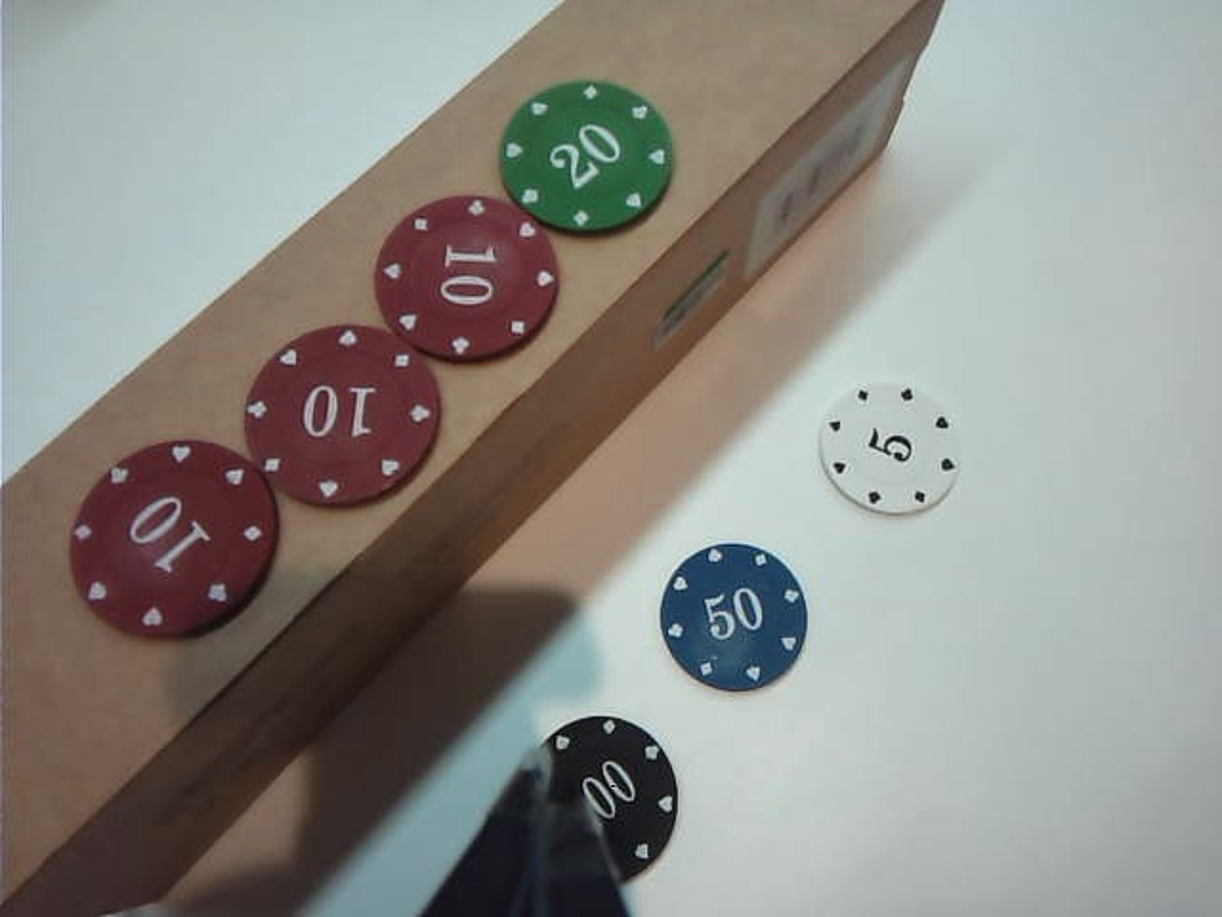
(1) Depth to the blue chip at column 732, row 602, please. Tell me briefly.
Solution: That's 23.0 centimeters.
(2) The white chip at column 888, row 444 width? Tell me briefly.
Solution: 3.8 centimeters wide.
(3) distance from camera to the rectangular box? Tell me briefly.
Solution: 15.7 centimeters from the camera.
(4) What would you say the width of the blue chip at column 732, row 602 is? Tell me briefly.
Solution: Around 3.8 centimeters across.
